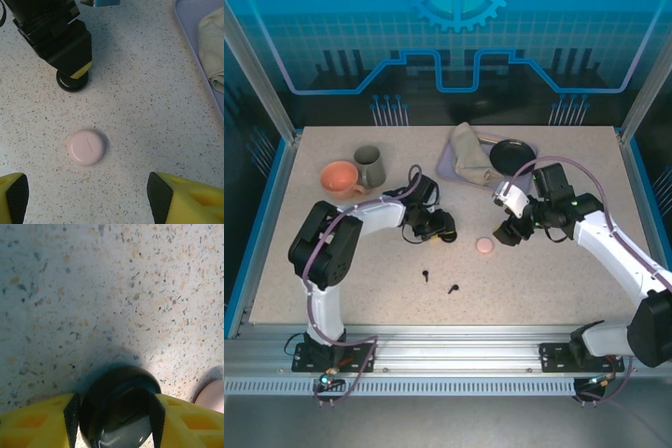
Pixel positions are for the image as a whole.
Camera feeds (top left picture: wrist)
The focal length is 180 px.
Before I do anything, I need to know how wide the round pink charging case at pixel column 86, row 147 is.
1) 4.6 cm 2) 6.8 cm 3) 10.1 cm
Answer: 1) 4.6 cm
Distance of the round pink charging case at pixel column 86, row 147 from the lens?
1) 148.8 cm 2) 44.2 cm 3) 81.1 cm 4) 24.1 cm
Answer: 4) 24.1 cm
